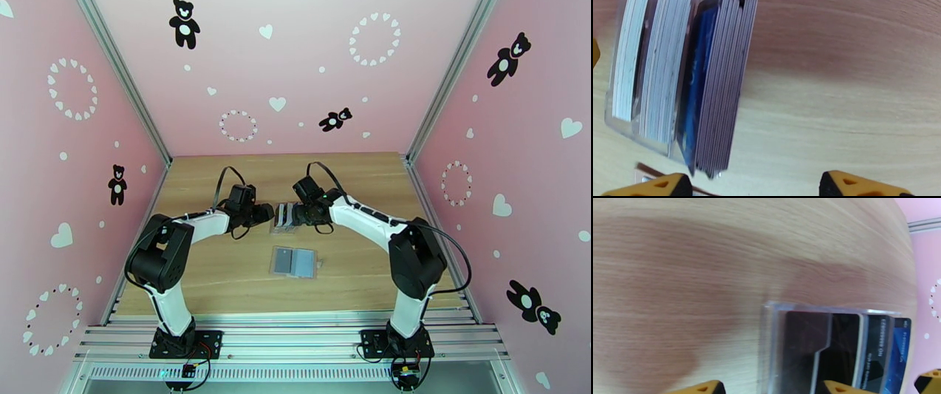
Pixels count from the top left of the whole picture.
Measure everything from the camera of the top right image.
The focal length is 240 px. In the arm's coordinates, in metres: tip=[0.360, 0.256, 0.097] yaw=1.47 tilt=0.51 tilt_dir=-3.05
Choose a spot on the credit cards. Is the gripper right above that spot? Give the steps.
Credit cards: at (664, 61)
Going straight down, the gripper lands at: (768, 134)
Gap right in the picture ~ -0.050 m
Gap up in the picture ~ 0.053 m
Picture right, in the arm's axes = (cos(yaw), sin(yaw)) = (cos(1.47), sin(1.47)) = (0.101, 0.995)
Picture up, in the arm's axes = (-sin(yaw), cos(yaw)) = (-0.995, 0.101)
Move = gap right * picture right + gap up * picture up = -0.050 * (0.101, 0.995) + 0.053 * (-0.995, 0.101) = (-0.058, -0.044) m
New position = tip + move = (0.360, 0.256) + (-0.058, -0.044) = (0.302, 0.212) m
Distance to move = sqrt((-0.058)**2 + (-0.044)**2) = 0.073 m
Lined up (within 0.02 m)? 0.073 >= 0.02, so no
